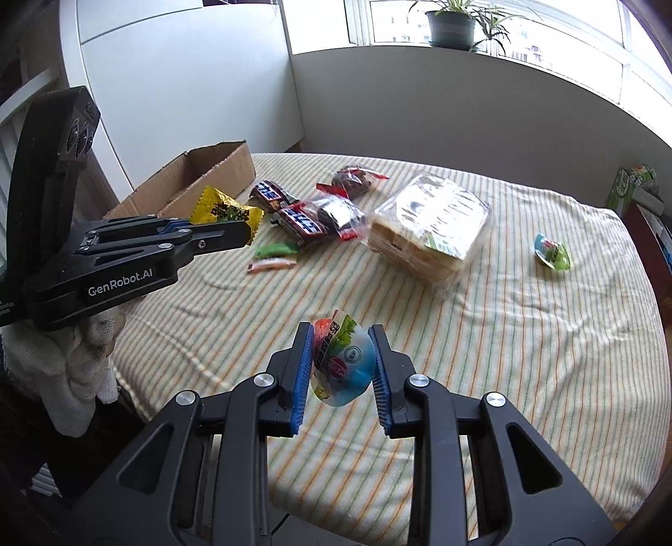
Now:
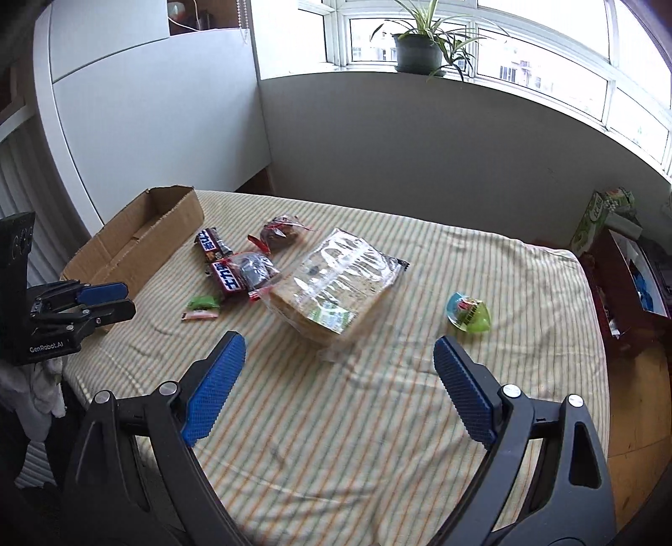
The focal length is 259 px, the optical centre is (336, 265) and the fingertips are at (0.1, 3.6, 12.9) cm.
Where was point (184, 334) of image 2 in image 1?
[253, 287]
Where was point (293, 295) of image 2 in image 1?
[401, 226]
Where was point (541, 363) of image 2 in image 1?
[613, 303]
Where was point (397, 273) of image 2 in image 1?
[488, 213]
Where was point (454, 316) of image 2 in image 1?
[542, 254]
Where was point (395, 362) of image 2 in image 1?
[500, 298]
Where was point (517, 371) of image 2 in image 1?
[597, 308]
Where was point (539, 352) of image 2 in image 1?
[610, 293]
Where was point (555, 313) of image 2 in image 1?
[614, 260]
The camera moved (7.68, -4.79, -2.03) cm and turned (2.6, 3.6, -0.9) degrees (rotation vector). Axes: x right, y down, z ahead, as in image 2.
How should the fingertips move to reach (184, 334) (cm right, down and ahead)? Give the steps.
In image 1: (253, 287)
Lens distortion: too large to triangulate
Estimated depth ≈ 24.4 cm
Right of the camera ≈ -16.9 cm
Down from the camera ≈ 7.7 cm
Offset = (right, down, depth) − fingertips = (-16.9, 7.7, 24.4) − (0.1, 3.6, 12.9) = (-17.0, 4.1, 11.5) cm
Would closing now pinch that exact spot? no
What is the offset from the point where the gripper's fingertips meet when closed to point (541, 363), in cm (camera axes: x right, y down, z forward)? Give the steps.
In image 1: (613, 303)
Lens distortion: too large to triangulate
Estimated depth ≈ 18.5 cm
Right of the camera ≈ 20.6 cm
Down from the camera ≈ 9.9 cm
Offset = (right, down, depth) − fingertips = (20.6, 9.9, 18.5) − (0.1, 3.6, 12.9) = (20.5, 6.3, 5.6) cm
Would closing now pinch that exact spot? no
